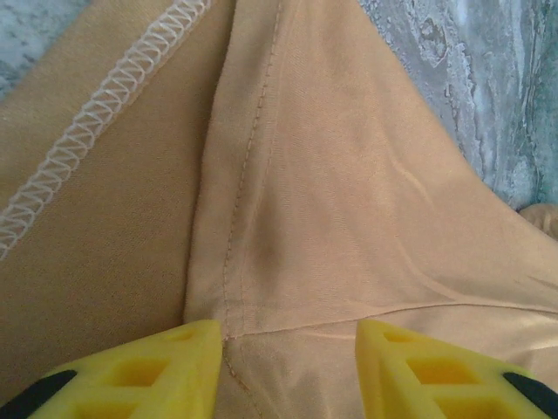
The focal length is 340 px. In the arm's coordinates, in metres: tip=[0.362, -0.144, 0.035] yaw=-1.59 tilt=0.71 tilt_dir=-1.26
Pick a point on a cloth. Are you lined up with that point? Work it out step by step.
Cloth: pixel (277, 191)
Spot straight below the gripper: (251, 312)
Gap right in the image ~ 0.010 m
Gap up in the image ~ 0.037 m
Image right, in the arm's axes = (cos(yaw), sin(yaw)) = (cos(-1.59), sin(-1.59)) = (-0.019, -1.000)
Image up, in the arm's axes = (-sin(yaw), cos(yaw)) = (1.000, -0.019)
Move = gap right * image right + gap up * image up = 0.010 * (-0.019, -1.000) + 0.037 * (1.000, -0.019) = (0.037, -0.011) m
New position = tip + move = (0.362, -0.144) + (0.037, -0.011) = (0.399, -0.155) m
Distance to move = sqrt(0.037**2 + (-0.011)**2) = 0.039 m
Lined up (within 0.02 m)? 0.039 >= 0.02, so no
